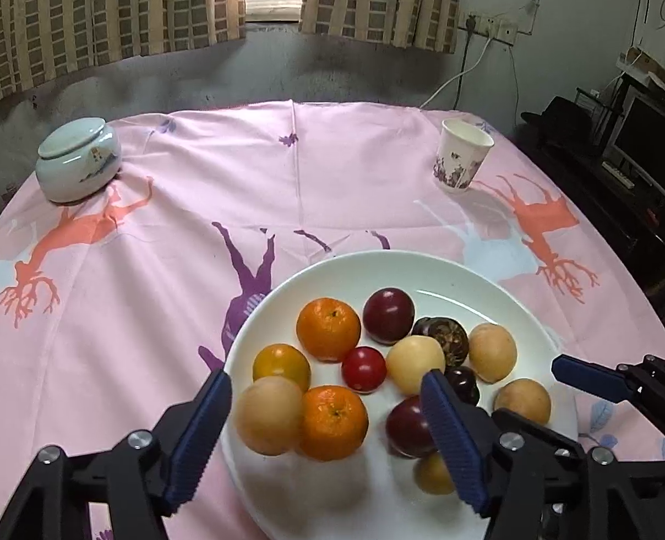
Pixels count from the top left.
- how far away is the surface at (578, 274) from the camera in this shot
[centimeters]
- 33.3 centimeters
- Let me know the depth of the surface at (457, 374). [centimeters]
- 20.8 centimeters
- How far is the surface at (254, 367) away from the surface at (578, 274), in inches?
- 14.9 inches
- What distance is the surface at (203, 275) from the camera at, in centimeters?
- 28.9 centimeters
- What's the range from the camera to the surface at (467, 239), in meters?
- 0.352 meters
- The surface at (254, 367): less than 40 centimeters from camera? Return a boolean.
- true
